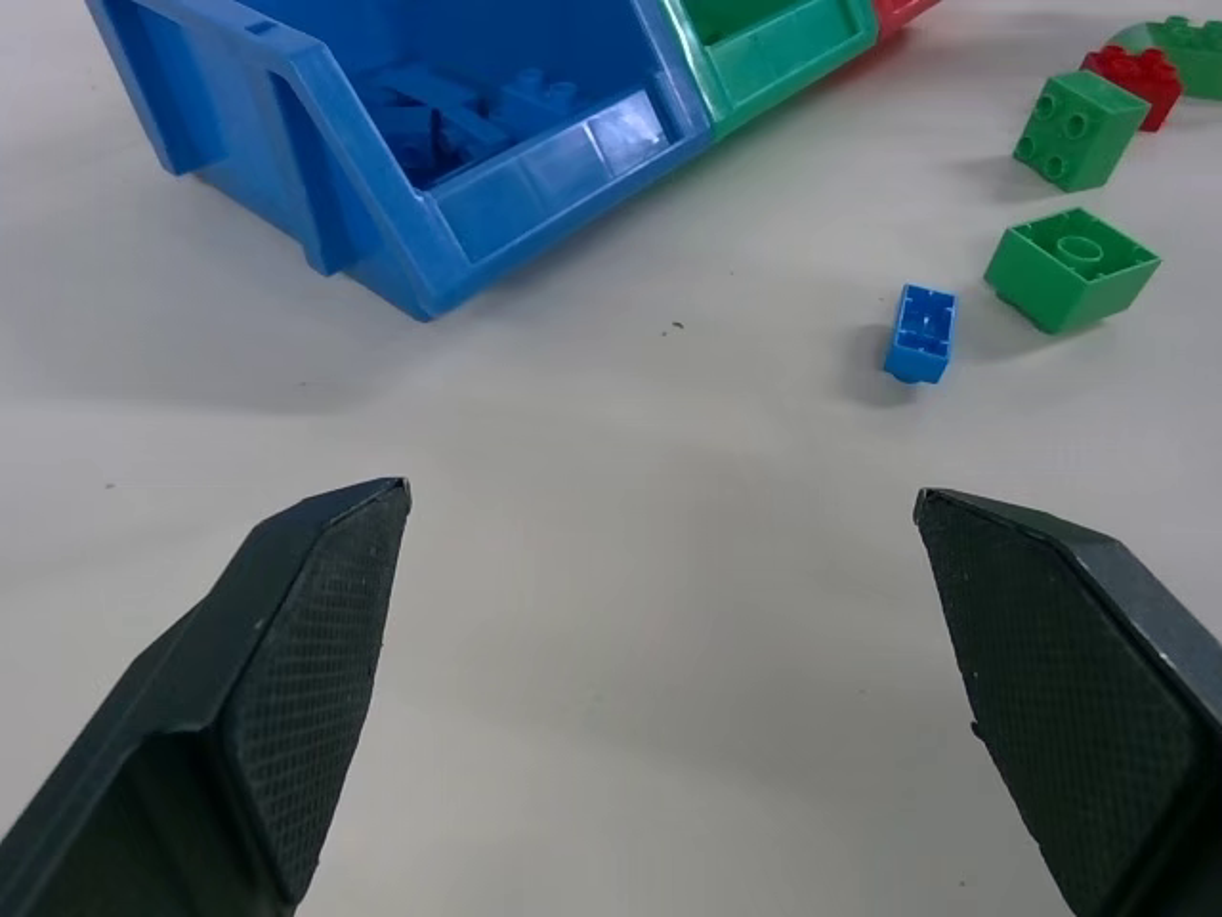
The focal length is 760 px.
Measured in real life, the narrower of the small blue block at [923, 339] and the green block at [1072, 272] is the small blue block.
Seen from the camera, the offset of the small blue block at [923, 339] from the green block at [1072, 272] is 0.04 metres to the left, 0.02 metres down and 0.00 metres back.
